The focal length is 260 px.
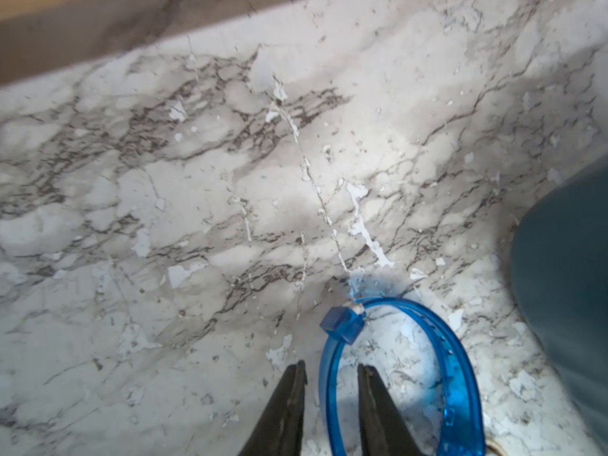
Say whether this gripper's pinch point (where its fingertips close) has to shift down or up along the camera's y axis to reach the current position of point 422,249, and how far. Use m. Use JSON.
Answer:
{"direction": "up", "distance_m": 0.042}

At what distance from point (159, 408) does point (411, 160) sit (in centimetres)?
16.3

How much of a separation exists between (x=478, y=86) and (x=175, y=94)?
0.546 feet

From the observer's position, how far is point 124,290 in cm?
13.0

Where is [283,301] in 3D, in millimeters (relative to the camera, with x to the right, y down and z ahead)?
(-9, 33, 123)

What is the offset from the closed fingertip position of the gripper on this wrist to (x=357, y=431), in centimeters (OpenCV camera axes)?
(1.4, 3.4, 1.8)

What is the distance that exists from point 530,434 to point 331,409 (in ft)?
0.31

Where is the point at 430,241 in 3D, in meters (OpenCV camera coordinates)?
(0.064, 0.006, 0.123)

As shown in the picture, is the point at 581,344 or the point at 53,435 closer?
the point at 581,344

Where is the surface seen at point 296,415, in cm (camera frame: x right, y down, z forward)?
(-0.2, 6.0, 8.7)

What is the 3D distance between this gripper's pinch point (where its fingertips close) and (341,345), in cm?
1.8

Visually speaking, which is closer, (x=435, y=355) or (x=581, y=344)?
(x=581, y=344)

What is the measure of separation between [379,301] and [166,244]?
0.10 meters

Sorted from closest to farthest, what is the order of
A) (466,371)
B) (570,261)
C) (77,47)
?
(570,261)
(466,371)
(77,47)

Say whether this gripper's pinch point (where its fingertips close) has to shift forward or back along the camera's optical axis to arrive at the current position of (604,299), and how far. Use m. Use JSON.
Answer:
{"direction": "back", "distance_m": 0.028}

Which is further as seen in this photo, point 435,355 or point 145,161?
point 145,161

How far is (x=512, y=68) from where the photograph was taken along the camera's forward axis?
0.14 meters

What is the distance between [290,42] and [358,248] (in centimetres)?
11.5

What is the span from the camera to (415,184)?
129mm

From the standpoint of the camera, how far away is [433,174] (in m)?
0.13

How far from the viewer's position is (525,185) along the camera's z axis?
0.12 meters

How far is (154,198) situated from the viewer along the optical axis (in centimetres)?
13.6

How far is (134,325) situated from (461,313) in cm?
15.5

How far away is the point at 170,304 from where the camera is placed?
12.7 cm

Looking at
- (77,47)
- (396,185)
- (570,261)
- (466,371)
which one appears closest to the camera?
(570,261)

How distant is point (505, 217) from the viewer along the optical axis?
122 millimetres

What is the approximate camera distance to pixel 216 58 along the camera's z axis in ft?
0.48
